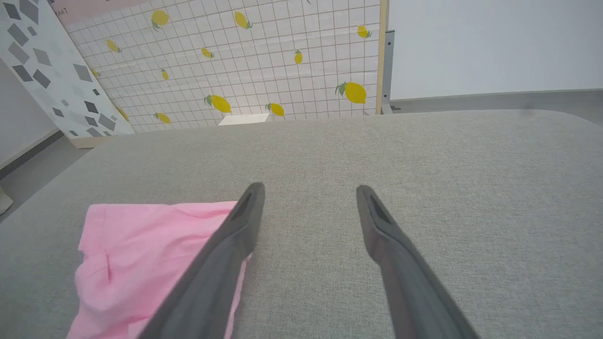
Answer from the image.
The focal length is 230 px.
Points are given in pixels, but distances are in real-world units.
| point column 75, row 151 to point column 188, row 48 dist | 1081 millimeters |
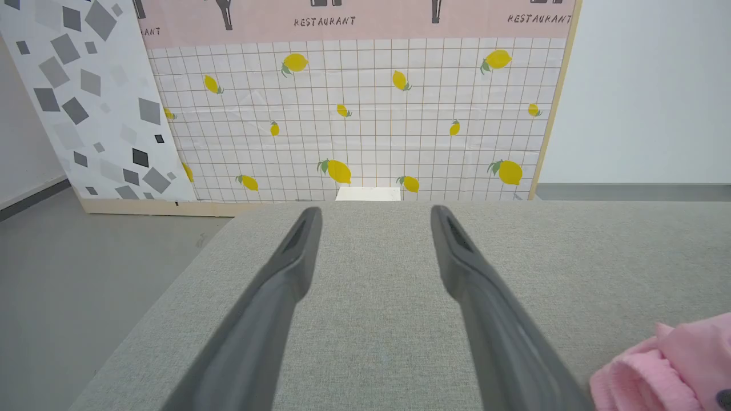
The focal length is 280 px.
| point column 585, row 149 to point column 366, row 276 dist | 1069 millimeters |
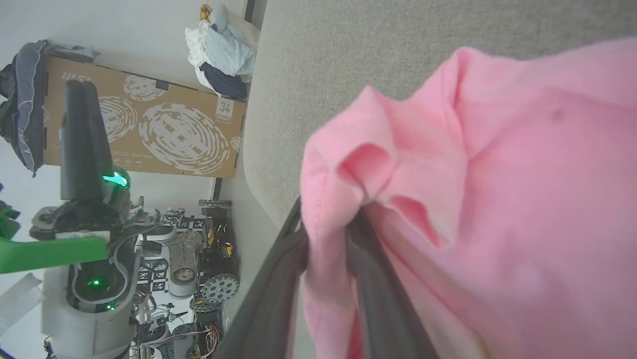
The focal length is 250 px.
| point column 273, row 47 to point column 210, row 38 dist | 1037 millimeters |
